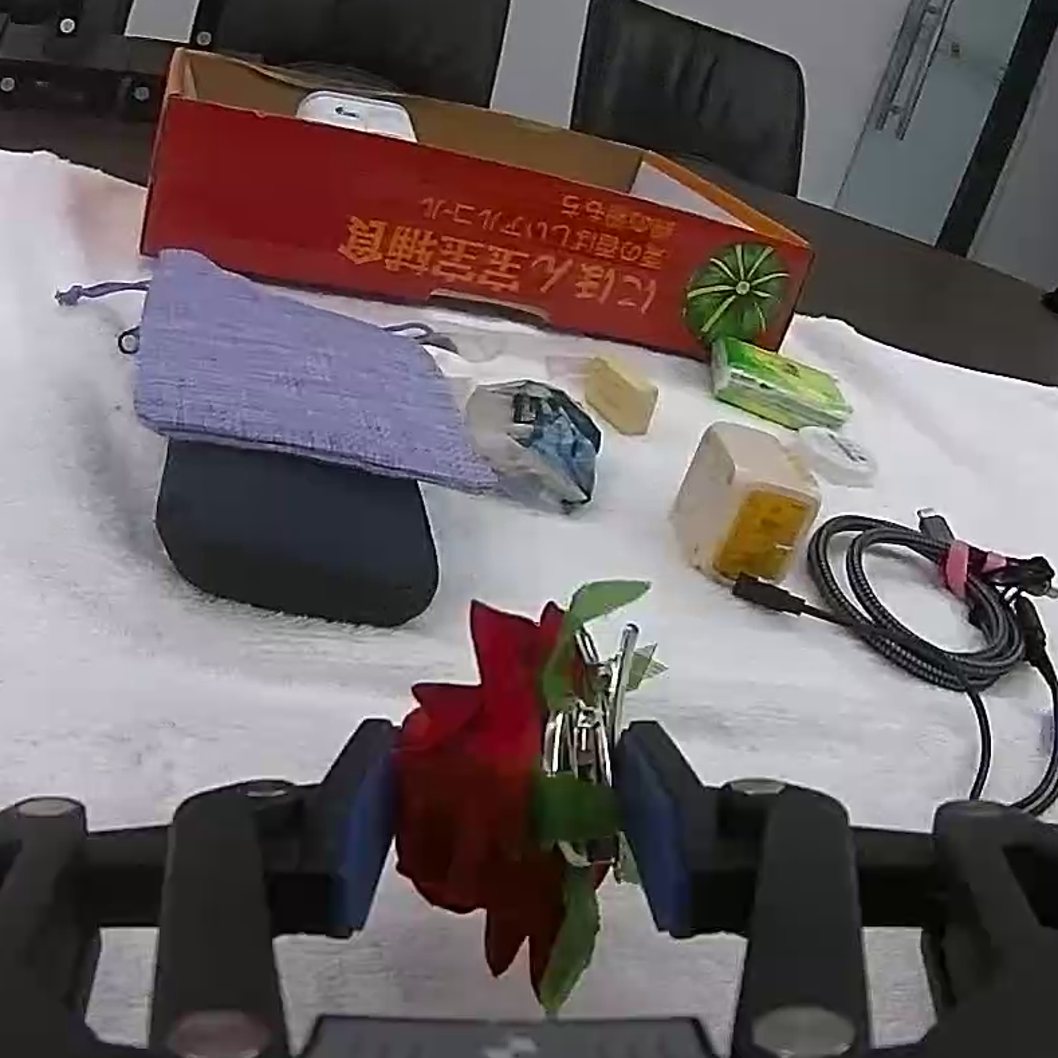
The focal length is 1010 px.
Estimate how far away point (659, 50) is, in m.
1.686
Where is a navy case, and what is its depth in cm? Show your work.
Pixel: (299, 542)
Edge pixels: (156, 510), (437, 561)
Size in the image = √((437 − 156)² + (561 − 510)²) = 286 px
Physical size ≈ 6.8 cm
Distance = focal length × physical size ÷ size in the image = 1010 × 6.8 ÷ 286 = 24.0 cm
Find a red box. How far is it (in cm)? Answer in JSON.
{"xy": [440, 233], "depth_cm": 42.1}
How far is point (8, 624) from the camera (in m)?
0.204
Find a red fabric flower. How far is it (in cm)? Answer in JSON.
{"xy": [500, 763], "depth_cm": 13.3}
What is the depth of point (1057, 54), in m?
3.150
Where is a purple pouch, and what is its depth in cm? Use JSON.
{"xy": [286, 388], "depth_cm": 25.9}
